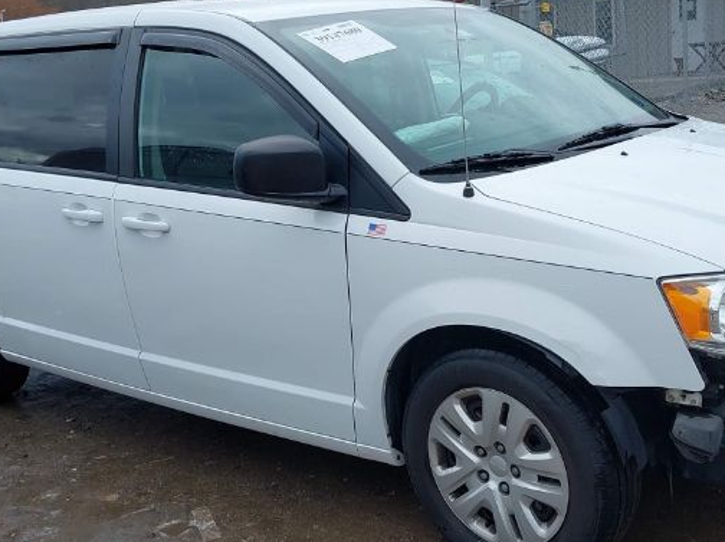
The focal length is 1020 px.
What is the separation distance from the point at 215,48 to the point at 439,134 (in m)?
0.93

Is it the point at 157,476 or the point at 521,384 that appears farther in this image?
the point at 157,476

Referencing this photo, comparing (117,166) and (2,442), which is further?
(2,442)

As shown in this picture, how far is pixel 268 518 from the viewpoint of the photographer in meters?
3.95

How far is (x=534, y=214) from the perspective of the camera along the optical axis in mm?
3006

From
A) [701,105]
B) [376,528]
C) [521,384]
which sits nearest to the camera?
[521,384]

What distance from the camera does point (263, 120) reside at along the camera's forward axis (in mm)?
3675

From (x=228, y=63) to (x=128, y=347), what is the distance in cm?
127

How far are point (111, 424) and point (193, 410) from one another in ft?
3.68

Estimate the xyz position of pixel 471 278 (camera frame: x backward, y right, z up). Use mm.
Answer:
(-3106, 332, -22)

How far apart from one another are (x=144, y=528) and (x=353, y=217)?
5.04 ft

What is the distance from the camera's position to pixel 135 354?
4.24m

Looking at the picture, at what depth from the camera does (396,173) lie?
3.30 metres

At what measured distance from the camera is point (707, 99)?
13.2 meters

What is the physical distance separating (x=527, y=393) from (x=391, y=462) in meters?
0.71

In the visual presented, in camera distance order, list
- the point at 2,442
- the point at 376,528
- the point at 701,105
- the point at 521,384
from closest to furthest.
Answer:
the point at 521,384
the point at 376,528
the point at 2,442
the point at 701,105

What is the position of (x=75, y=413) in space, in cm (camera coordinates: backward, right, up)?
(-533, -148, -74)

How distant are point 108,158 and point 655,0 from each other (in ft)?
59.1

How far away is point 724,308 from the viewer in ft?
8.97

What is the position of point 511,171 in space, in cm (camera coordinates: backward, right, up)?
(-333, 49, 32)

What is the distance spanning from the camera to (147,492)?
428 centimetres

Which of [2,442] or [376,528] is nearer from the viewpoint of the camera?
[376,528]

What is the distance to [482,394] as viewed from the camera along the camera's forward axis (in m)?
3.17
